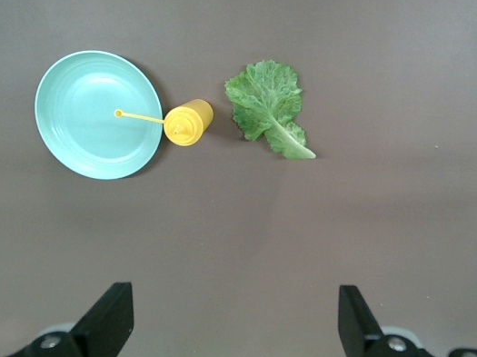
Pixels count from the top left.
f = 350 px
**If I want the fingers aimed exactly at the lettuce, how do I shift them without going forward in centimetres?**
1.6 cm to the right, 12.5 cm up

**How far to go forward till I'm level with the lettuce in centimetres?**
39.0 cm

